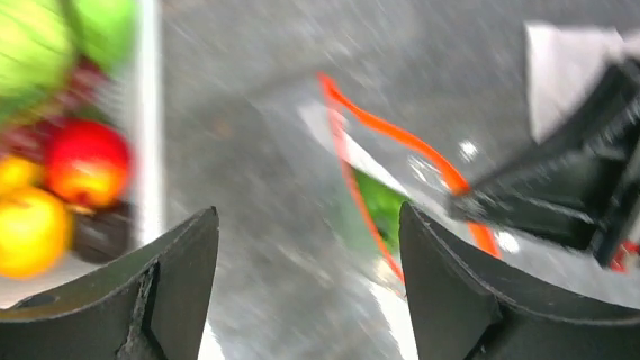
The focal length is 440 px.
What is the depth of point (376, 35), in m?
0.529
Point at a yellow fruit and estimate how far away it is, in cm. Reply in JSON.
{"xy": [25, 227], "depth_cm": 33.2}
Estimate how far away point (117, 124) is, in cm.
43.8
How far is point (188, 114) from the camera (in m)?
0.466
